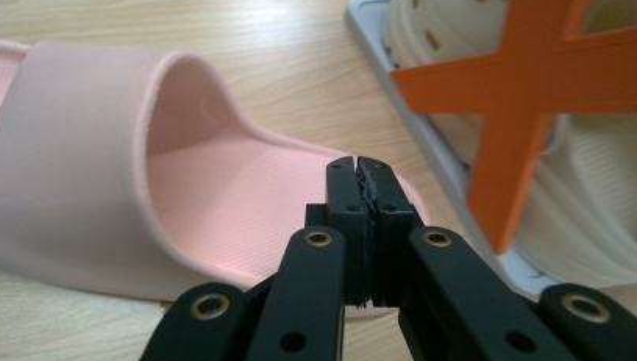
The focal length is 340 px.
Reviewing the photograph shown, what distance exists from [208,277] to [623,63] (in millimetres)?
182

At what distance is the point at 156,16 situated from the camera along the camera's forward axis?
0.238m

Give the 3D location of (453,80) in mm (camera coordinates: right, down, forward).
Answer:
(79, -58, 196)

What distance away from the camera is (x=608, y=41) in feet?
0.415

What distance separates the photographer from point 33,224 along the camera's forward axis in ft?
0.391

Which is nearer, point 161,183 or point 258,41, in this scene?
point 161,183

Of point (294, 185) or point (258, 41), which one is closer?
point (294, 185)

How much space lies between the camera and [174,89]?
150mm

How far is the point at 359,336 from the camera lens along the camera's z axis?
177 millimetres

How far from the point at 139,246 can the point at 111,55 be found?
0.233 feet

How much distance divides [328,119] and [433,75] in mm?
72

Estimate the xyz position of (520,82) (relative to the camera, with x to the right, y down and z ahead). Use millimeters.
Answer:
(97, -47, 160)

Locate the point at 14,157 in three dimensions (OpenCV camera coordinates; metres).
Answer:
(-0.103, -0.008, 0.115)

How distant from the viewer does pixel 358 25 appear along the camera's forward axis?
26.6cm

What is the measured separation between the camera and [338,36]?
27.0 cm

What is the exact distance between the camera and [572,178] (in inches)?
6.85

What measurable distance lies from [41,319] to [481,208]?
9.13 inches

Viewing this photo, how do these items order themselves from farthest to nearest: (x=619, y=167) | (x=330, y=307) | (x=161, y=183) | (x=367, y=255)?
(x=619, y=167), (x=161, y=183), (x=367, y=255), (x=330, y=307)

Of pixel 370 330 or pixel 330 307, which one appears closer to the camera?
pixel 330 307

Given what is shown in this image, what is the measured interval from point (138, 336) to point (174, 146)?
9.1cm

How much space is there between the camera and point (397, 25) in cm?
24.5

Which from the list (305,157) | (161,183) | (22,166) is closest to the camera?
(22,166)

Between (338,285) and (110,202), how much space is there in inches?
3.67
